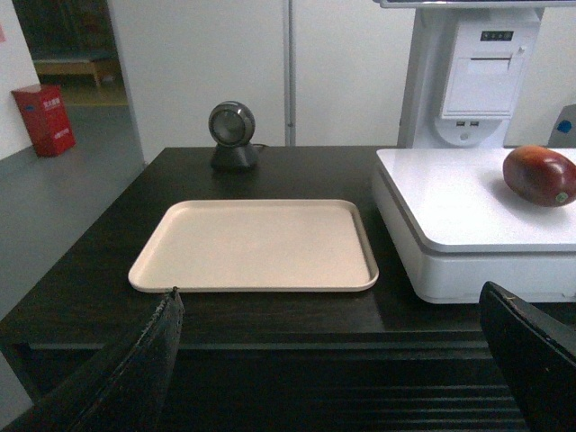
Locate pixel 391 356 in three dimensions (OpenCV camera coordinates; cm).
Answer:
(10.1, 14.0, 38.3)

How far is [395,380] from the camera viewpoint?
39.5 centimetres

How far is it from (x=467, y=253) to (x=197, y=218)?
0.397 m

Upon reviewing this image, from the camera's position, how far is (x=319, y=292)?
424 millimetres

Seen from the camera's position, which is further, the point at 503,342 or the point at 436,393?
the point at 436,393

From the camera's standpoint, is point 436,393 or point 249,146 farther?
point 249,146

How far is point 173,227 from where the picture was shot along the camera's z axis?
0.552 meters

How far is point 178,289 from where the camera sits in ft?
1.384

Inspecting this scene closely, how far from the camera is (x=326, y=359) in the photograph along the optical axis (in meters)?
0.382

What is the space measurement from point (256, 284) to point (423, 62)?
18.26 inches

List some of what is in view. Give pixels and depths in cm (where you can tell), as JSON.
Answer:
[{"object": "scale", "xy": [451, 202]}, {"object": "mango", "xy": [539, 175], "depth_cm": 38.8}]

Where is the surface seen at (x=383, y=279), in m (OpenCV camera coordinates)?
(0.106, 0.066, 0.440)

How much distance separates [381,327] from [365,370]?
2.09 inches

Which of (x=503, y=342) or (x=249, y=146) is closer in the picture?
(x=503, y=342)

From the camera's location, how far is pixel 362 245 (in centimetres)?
50.0

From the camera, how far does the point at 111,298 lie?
423mm

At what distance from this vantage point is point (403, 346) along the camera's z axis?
1.240 ft

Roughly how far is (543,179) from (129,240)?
1.742 ft
